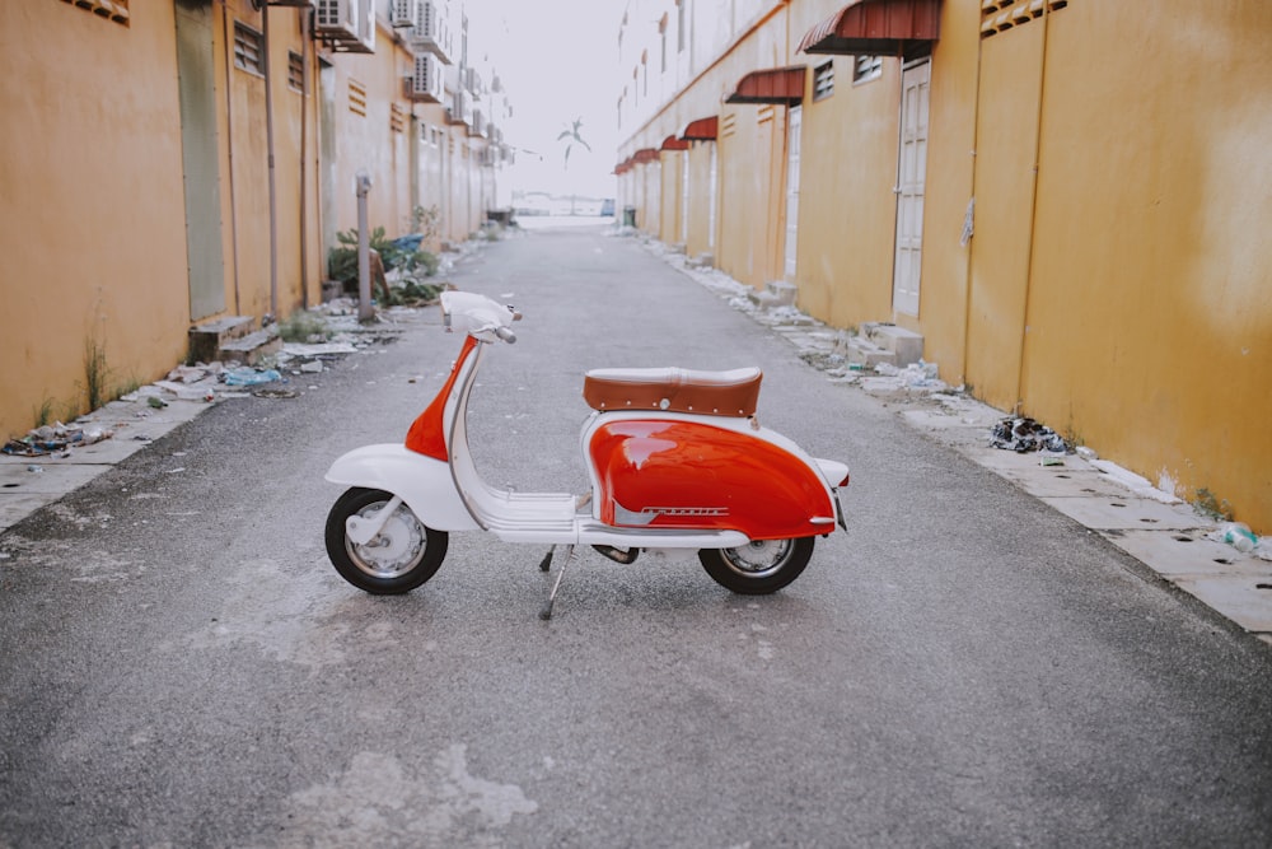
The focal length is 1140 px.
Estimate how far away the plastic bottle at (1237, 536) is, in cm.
504.3
